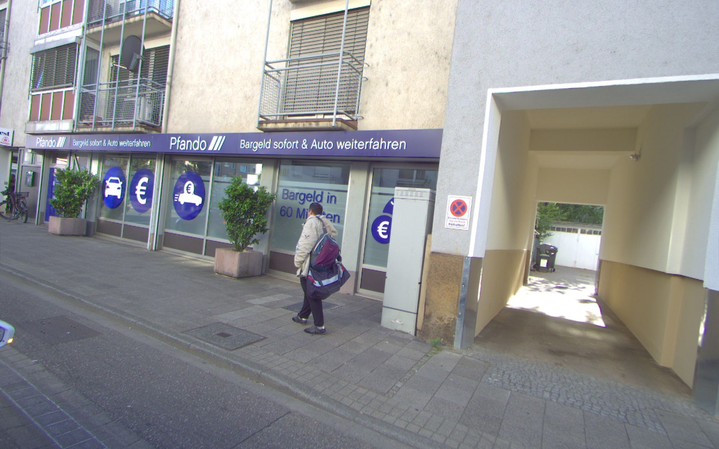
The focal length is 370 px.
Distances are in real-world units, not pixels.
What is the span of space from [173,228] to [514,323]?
27.5ft

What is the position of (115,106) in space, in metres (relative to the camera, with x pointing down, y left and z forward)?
(-3.23, 6.44, 9.70)

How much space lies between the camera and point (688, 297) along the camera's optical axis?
4670 mm

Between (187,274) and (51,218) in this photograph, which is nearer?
(187,274)

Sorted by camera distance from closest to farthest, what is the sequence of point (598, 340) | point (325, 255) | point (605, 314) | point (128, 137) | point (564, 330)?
point (325, 255), point (598, 340), point (564, 330), point (605, 314), point (128, 137)

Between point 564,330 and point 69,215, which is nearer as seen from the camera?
point 564,330

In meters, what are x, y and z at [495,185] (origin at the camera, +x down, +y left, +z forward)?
(-0.65, -1.84, 5.06)

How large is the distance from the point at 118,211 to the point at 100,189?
2.86 ft

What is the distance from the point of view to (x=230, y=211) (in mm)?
7070

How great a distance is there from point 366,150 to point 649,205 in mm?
4979

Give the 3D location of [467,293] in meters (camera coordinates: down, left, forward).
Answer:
(0.71, -1.32, 4.56)

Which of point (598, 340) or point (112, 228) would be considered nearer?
point (598, 340)

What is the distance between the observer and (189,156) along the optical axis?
912 centimetres

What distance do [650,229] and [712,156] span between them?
2276 millimetres

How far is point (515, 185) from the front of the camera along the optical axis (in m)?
7.50

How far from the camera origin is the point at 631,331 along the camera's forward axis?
695cm

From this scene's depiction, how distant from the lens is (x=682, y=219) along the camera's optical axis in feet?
15.9

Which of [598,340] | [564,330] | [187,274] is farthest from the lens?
[187,274]

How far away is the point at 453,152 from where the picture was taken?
4.67 m

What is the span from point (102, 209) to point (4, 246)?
355 centimetres

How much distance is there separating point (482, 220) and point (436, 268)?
815 millimetres

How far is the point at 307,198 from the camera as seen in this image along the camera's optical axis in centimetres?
758

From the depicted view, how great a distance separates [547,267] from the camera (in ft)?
63.7
